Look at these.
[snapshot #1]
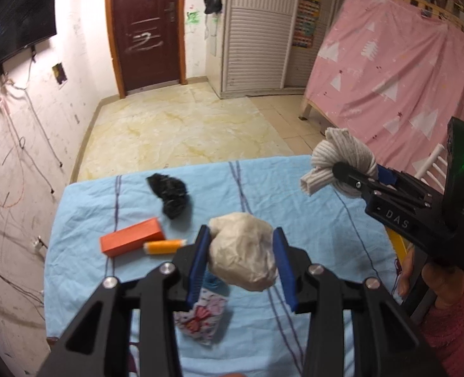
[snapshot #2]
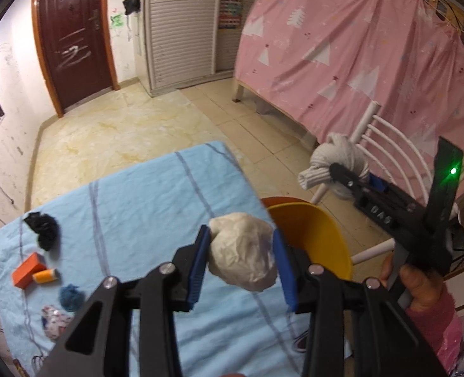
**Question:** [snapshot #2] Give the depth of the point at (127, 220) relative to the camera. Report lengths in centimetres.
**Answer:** Approx. 24.6 centimetres

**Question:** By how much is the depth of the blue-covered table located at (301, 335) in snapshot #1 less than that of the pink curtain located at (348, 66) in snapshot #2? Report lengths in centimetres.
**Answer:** 68.4 centimetres

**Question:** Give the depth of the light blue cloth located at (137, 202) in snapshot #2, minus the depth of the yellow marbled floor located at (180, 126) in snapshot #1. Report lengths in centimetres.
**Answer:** -138.7 centimetres

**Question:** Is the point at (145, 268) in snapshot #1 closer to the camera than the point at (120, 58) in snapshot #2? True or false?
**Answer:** True

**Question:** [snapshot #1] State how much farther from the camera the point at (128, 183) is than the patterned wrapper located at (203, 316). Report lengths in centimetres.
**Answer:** Approx. 13.3 centimetres

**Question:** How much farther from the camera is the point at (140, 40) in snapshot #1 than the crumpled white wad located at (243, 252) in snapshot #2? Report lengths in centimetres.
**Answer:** 149.3 centimetres

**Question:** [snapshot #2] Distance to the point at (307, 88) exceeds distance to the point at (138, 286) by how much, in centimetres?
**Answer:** Approx. 107.1 centimetres

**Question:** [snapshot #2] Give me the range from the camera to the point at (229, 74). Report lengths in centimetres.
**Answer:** Approx. 212.3 centimetres

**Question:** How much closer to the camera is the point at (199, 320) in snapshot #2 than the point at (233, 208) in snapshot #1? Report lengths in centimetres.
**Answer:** 10.3 centimetres

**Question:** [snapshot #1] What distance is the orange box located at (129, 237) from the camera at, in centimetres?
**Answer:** Approx. 22.1 centimetres

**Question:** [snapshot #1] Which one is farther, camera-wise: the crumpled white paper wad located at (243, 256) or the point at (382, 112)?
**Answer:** The point at (382, 112)

